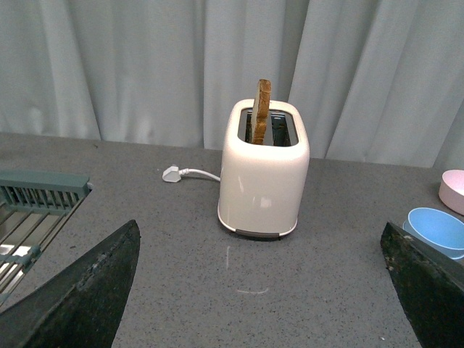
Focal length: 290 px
The approach depth from the fingertips to the blue cups at 438,230 is about 10.0 inches.
To line the gripper up with the blue cups at 438,230, it needs to move 11.9 inches to the right.
